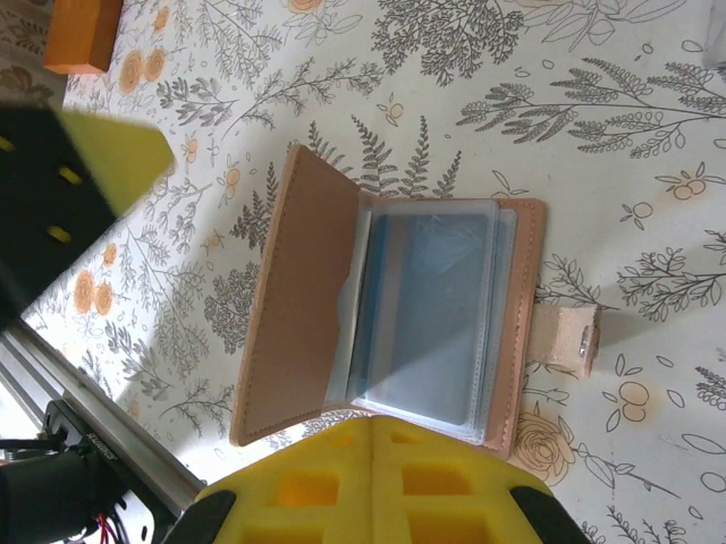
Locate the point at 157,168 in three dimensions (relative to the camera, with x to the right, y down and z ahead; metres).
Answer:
(-0.071, -0.035, 0.150)

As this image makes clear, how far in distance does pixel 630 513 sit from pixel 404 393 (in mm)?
90

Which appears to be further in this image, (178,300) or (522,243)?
(178,300)

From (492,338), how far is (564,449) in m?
0.05

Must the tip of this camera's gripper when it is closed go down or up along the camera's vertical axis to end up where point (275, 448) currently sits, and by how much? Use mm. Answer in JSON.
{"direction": "down", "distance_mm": 63}

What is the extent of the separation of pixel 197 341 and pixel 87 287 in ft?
0.59

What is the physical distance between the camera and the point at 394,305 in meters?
0.20

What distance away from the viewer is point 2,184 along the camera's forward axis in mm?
116

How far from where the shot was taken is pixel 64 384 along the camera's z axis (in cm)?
40.9

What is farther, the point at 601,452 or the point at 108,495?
the point at 108,495

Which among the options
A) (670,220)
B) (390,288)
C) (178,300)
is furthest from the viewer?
(178,300)

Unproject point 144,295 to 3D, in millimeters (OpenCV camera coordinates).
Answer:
(-172, 18, 342)

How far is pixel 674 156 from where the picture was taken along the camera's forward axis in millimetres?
151

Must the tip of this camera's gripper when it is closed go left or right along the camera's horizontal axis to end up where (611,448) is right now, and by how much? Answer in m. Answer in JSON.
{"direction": "right", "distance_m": 0.085}

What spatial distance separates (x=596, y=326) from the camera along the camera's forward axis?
0.16m

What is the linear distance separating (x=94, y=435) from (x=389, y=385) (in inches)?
11.76

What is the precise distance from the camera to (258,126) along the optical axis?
28.2 cm

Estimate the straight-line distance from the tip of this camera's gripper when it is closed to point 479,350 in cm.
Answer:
9.5

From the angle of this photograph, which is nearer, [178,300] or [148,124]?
[178,300]

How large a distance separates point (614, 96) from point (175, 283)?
0.944 ft

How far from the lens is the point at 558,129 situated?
0.572 ft

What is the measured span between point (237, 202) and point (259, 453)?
0.15 meters

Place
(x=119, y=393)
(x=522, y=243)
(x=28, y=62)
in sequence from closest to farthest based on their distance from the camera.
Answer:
(x=522, y=243), (x=119, y=393), (x=28, y=62)

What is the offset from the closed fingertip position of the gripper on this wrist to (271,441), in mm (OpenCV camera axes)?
(-54, 60, 155)

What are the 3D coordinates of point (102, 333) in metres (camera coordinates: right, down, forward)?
(-0.227, 0.053, 0.377)

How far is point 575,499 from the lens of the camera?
159 mm

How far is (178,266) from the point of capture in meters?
0.32
